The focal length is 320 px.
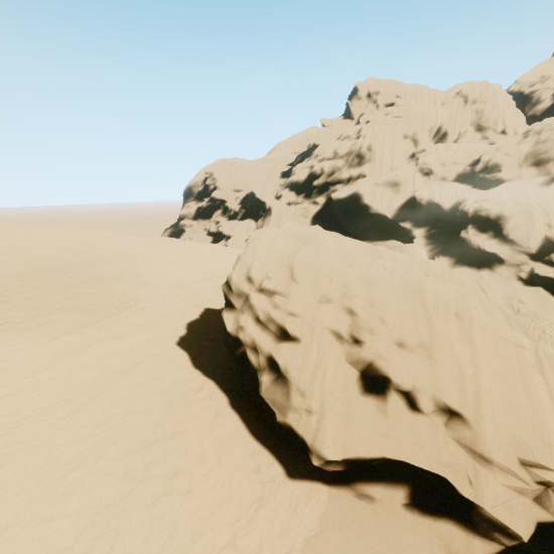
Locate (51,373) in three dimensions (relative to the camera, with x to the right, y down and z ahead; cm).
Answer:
(-525, 224, 721)

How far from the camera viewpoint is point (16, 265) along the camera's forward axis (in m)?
12.7

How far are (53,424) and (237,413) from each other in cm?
381

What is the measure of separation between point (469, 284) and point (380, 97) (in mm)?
54564

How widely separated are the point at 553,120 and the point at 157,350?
37.8 meters

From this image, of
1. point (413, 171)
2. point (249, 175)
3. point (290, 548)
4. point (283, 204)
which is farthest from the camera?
point (249, 175)

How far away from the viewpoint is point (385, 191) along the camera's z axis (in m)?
37.4

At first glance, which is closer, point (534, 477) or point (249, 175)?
point (534, 477)

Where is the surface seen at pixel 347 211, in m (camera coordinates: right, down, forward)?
(8.57, -8.06, 40.68)

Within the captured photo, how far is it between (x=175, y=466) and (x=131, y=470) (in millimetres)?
782

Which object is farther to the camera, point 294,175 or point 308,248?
point 294,175

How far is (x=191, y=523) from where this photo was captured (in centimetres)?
501

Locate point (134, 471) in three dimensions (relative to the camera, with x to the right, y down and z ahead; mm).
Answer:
(-2589, 3536, 5568)

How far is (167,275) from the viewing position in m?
15.6

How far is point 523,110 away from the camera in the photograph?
6007 centimetres

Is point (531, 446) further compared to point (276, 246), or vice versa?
point (276, 246)

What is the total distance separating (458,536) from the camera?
17.8 ft

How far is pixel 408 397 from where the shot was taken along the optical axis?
6075 millimetres

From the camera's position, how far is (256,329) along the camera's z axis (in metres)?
7.62

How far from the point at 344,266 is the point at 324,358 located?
2.41 m

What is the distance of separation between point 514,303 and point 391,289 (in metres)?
17.4

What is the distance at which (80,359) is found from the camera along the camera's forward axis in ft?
26.0

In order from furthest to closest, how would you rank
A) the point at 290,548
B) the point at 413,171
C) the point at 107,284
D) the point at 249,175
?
the point at 249,175
the point at 413,171
the point at 107,284
the point at 290,548
